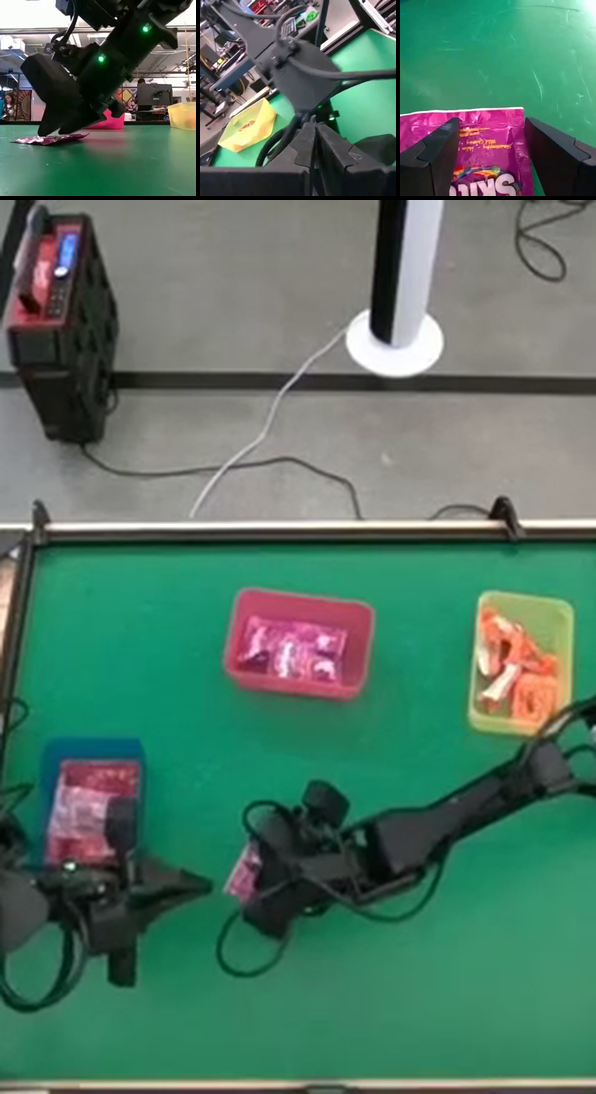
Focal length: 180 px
[request] Describe the move, relative to the hand, that would put the fingertips at the magenta candy packet at (488,119). Report lengths in centimeters.
[reply] 0.5 to the left, 0.4 up, 0.2 forward
